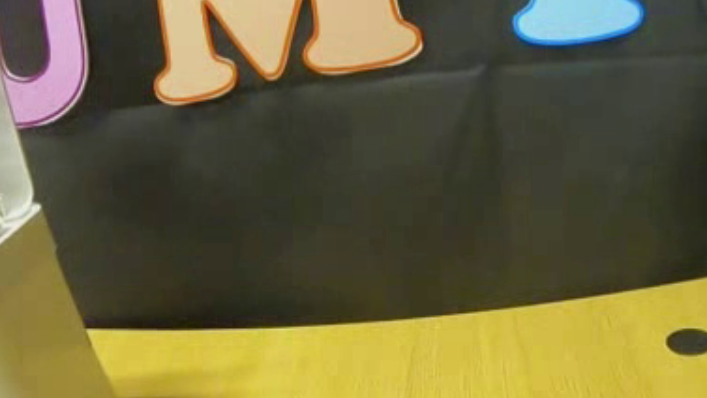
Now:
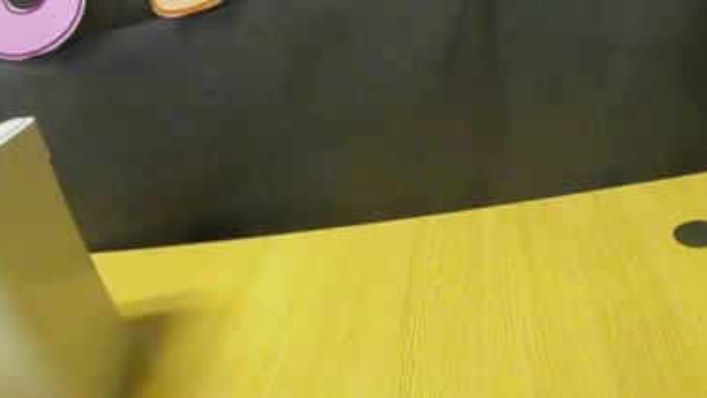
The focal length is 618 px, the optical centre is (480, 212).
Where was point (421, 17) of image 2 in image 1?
[425, 123]
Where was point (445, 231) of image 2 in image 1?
[440, 335]
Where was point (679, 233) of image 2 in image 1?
[672, 341]
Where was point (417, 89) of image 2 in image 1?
[417, 192]
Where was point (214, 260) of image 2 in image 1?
[212, 347]
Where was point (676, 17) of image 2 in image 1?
[673, 128]
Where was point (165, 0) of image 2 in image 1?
[169, 87]
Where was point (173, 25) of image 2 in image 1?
[175, 112]
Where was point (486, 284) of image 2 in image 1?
[484, 392]
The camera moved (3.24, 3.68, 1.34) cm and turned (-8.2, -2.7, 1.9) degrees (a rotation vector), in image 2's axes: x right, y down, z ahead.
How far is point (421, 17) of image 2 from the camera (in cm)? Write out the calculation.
Match in image 1: (425, 123)
Lens distortion: too large to triangulate
Estimated depth ≈ 70.6 cm
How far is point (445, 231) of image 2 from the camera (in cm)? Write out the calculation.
Match in image 1: (440, 335)
Lens distortion: too large to triangulate
Estimated depth ≈ 73.5 cm
